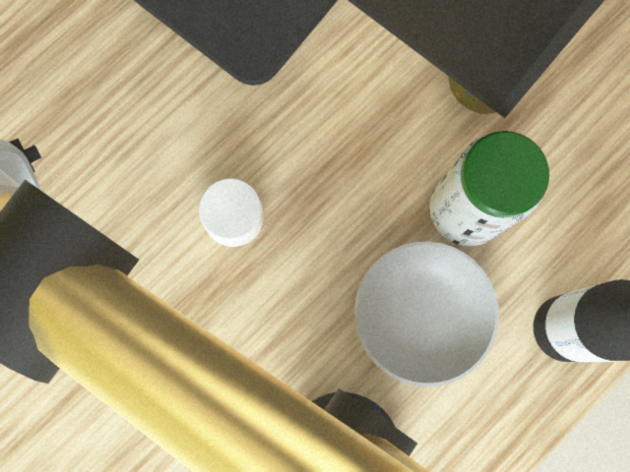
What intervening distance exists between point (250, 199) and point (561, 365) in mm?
313

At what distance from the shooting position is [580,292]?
0.681 m

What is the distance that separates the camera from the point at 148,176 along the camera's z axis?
30.98 inches

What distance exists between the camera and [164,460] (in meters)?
0.749

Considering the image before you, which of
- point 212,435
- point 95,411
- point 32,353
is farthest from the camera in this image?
point 95,411

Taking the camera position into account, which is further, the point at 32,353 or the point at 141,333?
the point at 32,353

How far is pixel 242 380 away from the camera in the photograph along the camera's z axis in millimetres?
381

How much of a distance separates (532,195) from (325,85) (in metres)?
0.249

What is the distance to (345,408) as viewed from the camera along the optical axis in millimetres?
634

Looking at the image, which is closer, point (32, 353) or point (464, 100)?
point (32, 353)

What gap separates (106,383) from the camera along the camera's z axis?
39.6 cm

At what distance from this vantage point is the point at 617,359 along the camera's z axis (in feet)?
2.079

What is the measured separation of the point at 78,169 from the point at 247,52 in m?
0.188

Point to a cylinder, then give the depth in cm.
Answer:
(231,211), 74.2 cm

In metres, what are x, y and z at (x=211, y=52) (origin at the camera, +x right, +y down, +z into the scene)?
(-0.095, -0.169, 0.796)

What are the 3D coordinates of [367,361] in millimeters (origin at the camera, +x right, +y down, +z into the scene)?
(47, 111, 766)

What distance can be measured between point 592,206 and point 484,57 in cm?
24.4

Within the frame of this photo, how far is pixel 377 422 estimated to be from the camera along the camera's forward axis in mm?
623
